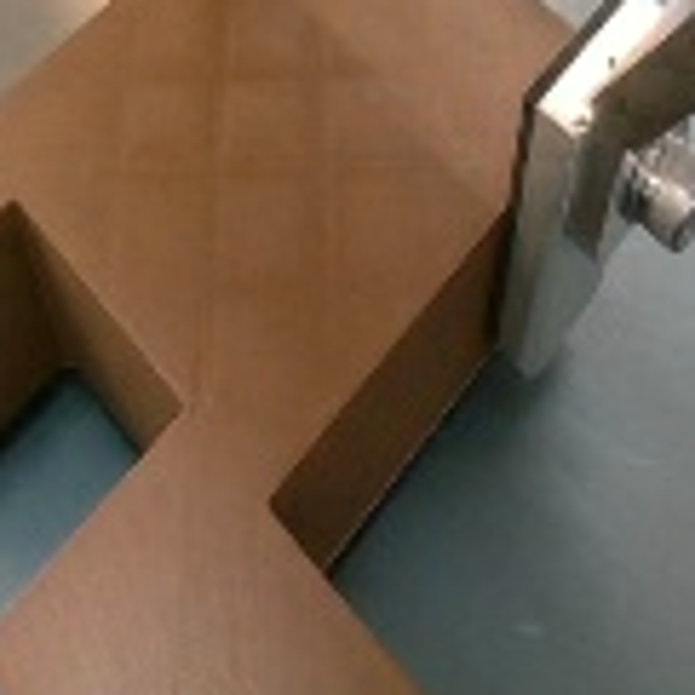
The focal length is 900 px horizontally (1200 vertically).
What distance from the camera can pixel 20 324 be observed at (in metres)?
0.138

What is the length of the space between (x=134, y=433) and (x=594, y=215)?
72 millimetres

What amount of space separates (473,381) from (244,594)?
0.058 m

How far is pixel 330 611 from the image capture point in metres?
0.100

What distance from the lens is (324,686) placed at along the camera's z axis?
3.79 inches

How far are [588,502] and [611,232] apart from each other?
32 mm

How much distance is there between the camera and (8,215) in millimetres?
126

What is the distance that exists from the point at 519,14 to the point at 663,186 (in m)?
0.034

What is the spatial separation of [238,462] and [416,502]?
39 millimetres

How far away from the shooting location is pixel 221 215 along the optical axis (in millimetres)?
124

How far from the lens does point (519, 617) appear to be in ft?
0.431

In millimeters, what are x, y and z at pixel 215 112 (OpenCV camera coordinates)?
(-19, -26, 132)

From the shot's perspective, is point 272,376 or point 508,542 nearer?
point 272,376

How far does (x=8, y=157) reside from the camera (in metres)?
0.128

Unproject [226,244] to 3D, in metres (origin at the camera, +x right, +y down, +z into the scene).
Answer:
(-0.016, -0.011, 0.122)

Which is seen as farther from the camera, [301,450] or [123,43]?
[123,43]

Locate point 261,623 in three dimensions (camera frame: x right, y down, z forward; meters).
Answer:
(-0.010, 0.023, 0.100)

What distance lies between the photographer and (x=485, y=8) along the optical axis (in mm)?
140

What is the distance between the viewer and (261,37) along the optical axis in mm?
138

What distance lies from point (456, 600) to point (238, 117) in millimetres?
62
